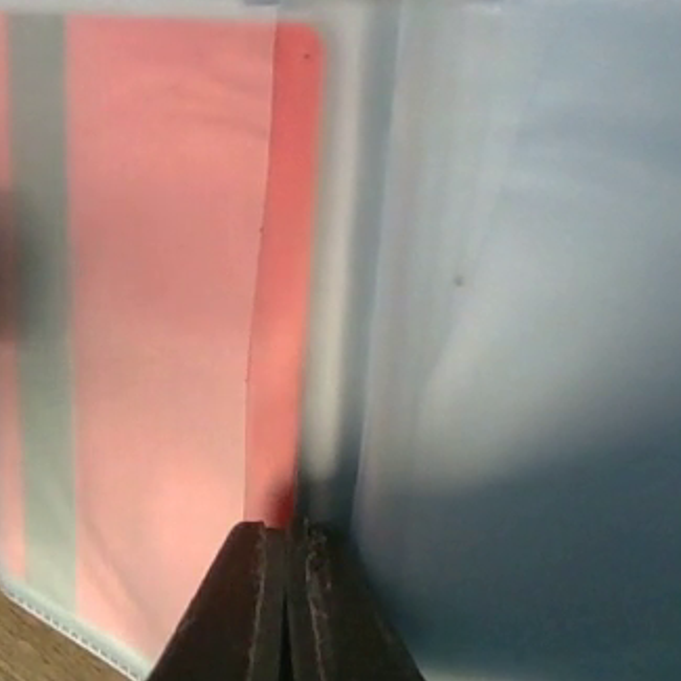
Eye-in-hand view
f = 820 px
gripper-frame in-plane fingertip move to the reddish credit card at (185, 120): Left: 11 mm, up: 49 mm.
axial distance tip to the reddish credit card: 17 mm.
